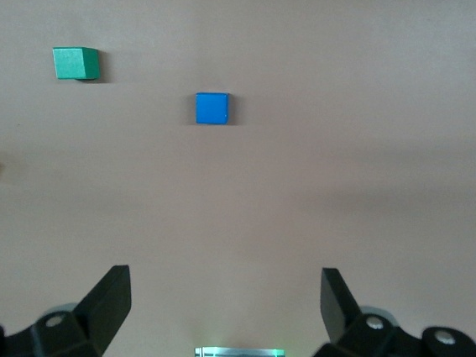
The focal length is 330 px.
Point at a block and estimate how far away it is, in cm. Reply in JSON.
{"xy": [75, 62], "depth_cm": 51.2}
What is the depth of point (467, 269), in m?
0.642
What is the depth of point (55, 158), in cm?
60.4
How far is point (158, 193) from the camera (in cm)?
61.7
